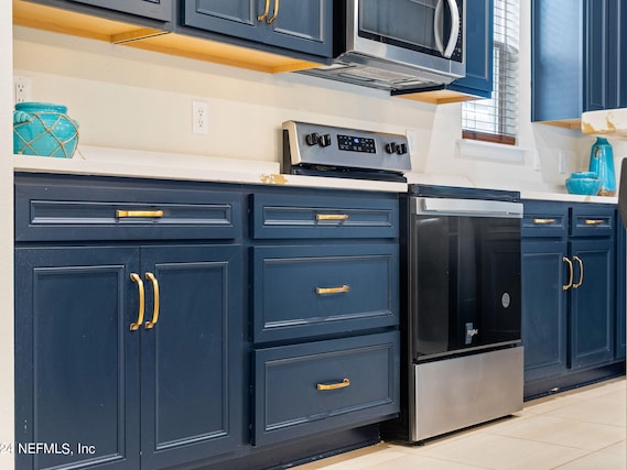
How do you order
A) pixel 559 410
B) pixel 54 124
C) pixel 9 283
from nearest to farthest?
pixel 9 283 < pixel 54 124 < pixel 559 410

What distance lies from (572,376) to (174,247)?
8.31 feet

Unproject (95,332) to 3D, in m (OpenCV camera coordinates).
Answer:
(-0.54, 0.24, 2.10)

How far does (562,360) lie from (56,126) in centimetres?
260

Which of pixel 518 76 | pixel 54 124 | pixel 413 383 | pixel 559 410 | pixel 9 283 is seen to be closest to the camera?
pixel 9 283

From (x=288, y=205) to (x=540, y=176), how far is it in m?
2.55

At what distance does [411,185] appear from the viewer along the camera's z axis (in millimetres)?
2993

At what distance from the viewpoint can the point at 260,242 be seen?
252cm

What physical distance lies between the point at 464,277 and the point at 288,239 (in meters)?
0.87

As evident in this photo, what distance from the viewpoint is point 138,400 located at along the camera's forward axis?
2194 millimetres

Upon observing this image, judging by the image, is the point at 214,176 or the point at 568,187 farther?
the point at 568,187

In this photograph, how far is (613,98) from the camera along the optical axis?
485 centimetres

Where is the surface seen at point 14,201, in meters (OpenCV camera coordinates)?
(-0.68, -0.08, 1.95)

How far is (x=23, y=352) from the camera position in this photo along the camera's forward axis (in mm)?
1962

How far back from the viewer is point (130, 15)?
7.95 ft

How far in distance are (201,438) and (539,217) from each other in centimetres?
203

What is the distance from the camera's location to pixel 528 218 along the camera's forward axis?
3.68m

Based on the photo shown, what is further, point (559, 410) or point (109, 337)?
point (559, 410)

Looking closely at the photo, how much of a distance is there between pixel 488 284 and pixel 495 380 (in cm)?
38

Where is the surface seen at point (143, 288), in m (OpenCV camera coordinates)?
(-0.44, 0.14, 2.20)

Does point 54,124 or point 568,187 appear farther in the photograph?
point 568,187

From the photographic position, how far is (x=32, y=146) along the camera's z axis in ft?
7.19

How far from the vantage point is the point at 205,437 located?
7.75ft
